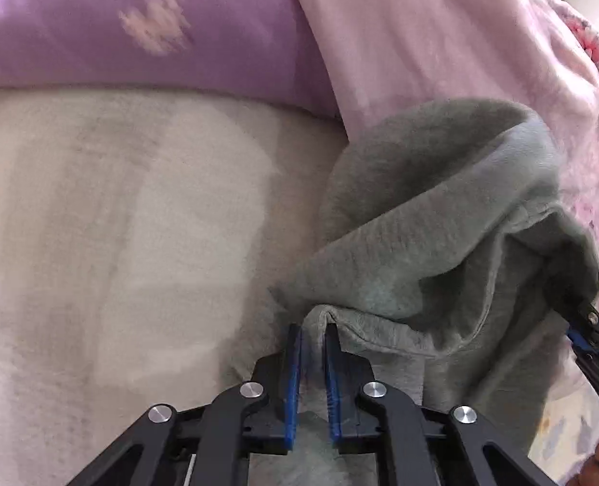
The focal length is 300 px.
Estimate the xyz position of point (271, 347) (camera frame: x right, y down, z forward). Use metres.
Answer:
(-0.012, 0.042, 0.114)

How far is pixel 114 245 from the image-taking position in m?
0.104

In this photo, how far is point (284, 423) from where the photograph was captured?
6.5 centimetres

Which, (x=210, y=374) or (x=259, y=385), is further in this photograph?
(x=210, y=374)

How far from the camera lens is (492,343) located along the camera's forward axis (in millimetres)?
120

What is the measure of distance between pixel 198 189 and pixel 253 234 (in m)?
0.033

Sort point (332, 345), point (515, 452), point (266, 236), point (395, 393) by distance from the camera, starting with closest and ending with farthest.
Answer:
point (515, 452), point (395, 393), point (332, 345), point (266, 236)

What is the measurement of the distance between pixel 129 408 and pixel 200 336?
4.6 centimetres

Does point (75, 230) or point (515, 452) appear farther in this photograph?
point (75, 230)

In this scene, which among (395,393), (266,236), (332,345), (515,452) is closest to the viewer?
(515,452)

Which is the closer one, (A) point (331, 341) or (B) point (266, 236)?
(A) point (331, 341)

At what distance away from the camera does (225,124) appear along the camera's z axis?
0.135 meters

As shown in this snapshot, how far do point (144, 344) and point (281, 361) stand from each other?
5.7 cm

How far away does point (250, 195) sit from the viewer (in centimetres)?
13.2

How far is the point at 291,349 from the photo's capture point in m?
0.096

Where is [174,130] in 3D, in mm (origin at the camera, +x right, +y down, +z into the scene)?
(-60, -54, 124)

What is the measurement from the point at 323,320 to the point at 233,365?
44 millimetres

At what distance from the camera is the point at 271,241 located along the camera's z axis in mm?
131

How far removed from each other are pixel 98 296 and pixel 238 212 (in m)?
0.072

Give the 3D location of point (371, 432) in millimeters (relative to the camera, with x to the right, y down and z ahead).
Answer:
(18, 47, 61)

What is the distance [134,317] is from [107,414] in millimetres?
45

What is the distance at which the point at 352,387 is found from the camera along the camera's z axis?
7.8 cm

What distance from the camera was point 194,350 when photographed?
108 millimetres
